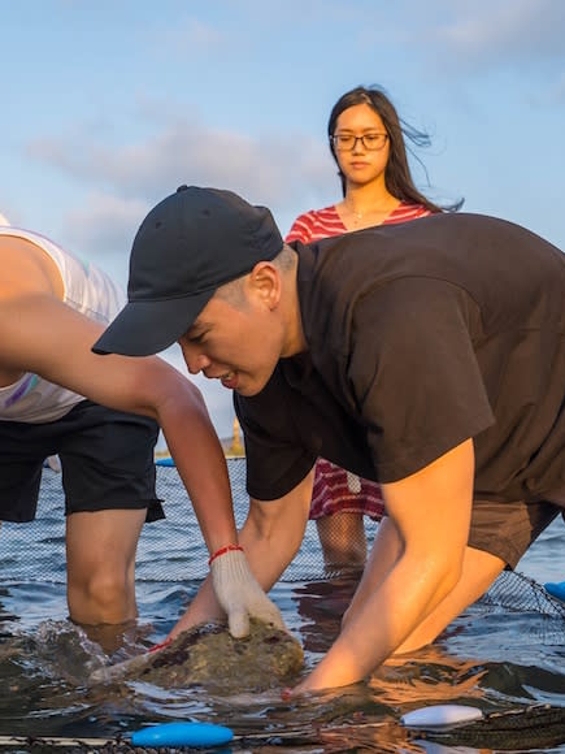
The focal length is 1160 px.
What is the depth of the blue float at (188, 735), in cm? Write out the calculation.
Edges: (130, 735), (233, 735)
Physical size ≈ 23.8 cm
Apparent size = 233 − 130 = 103 px
Distance = focal length × physical size ÷ apparent size = 1160 × 23.8 ÷ 103 = 268.0 cm
